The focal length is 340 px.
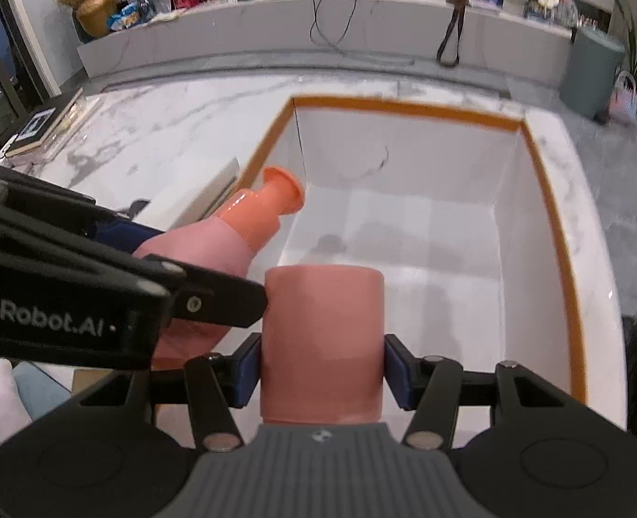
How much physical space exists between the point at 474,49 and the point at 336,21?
678mm

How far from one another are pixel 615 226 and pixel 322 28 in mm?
1531

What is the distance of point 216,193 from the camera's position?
351mm

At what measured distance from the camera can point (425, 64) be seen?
1.41m

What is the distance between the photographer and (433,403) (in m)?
0.07

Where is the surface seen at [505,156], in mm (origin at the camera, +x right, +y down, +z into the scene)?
(177, -97, 285)

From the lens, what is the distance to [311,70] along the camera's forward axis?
143.9cm

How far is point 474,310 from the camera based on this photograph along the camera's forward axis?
0.909ft

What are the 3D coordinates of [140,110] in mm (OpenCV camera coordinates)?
(-349, -290, 570)

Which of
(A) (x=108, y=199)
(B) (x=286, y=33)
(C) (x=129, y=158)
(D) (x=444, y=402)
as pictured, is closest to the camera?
(D) (x=444, y=402)

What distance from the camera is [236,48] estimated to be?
5.388ft

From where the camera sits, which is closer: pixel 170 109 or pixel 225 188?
pixel 225 188

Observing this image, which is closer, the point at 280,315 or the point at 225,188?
the point at 280,315

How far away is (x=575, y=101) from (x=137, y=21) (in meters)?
2.52

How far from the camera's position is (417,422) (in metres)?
0.06

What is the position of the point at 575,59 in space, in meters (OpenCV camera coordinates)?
(1.130, -0.883, 1.019)

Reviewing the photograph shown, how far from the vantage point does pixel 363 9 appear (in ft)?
4.29

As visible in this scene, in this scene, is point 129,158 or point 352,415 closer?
point 352,415

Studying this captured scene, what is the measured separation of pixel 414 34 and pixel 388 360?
1700mm

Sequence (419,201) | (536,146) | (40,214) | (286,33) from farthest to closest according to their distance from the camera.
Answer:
1. (286,33)
2. (419,201)
3. (536,146)
4. (40,214)

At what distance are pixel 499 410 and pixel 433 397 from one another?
16mm

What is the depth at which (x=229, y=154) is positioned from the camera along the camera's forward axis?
0.44 metres

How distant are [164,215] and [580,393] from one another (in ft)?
1.12
